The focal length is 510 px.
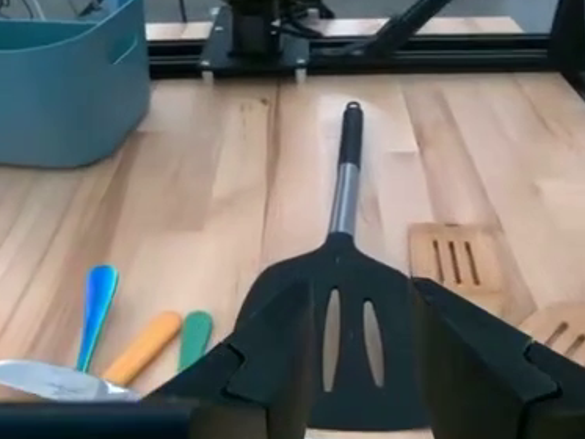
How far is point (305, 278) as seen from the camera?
0.31 m

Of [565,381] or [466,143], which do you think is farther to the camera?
[466,143]

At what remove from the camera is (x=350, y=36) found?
63.3 cm

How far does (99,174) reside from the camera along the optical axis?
46.2 centimetres

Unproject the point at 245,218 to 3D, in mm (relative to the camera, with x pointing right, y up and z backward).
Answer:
(-37, 1, -406)

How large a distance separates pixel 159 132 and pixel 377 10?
3129 millimetres

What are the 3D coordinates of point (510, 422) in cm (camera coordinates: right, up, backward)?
(2.7, -2.5, -6.2)

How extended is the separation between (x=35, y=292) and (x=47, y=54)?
6.89 inches

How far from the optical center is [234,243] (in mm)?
385

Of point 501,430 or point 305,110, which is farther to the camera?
point 305,110

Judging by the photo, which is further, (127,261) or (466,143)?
(466,143)

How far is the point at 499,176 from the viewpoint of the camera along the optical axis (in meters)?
0.44

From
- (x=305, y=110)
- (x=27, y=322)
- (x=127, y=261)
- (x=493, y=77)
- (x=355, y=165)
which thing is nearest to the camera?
(x=27, y=322)

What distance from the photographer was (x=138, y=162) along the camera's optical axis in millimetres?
473

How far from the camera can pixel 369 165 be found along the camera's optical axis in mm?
457

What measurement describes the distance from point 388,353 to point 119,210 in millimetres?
251

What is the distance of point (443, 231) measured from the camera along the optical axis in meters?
0.38

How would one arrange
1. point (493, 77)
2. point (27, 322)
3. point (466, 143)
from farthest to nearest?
point (493, 77), point (466, 143), point (27, 322)

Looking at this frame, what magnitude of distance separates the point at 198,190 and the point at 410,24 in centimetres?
32.0

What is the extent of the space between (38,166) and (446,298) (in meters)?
0.47

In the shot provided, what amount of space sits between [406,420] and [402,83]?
40.9 centimetres

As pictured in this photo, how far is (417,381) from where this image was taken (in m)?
0.28

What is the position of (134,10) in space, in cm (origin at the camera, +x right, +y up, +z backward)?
(-14.5, 19.2, -46.9)
